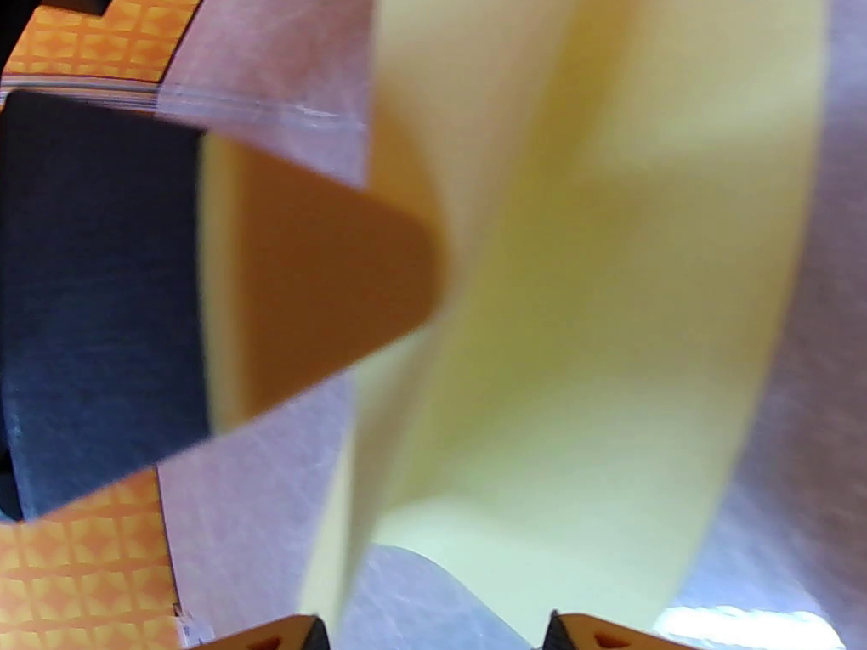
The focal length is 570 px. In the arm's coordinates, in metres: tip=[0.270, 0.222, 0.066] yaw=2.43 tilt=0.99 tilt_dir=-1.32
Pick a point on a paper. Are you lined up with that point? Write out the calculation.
Paper: at (546, 442)
Where the gripper would land, going straight down: (626, 539)
Offset right in the image ≈ -0.027 m
Offset up in the image ≈ 0.023 m
Image right, in the arm's axes = (cos(yaw), sin(yaw)) = (cos(2.43), sin(2.43)) = (-0.757, 0.653)
Image up, in the arm's axes = (-sin(yaw), cos(yaw)) = (-0.653, -0.757)
Move = offset right × image right + offset up × image up = -0.027 × (-0.757, 0.653) + 0.023 × (-0.653, -0.757) = (0.005, -0.035) m
Goal = tip + move = (0.270, 0.222) + (0.005, -0.035) = (0.275, 0.187) m
Distance to move = √(0.005² + (-0.035)²) = 0.035 m
Lined up (within 0.02 m)? 0.035 ≥ 0.02, so no
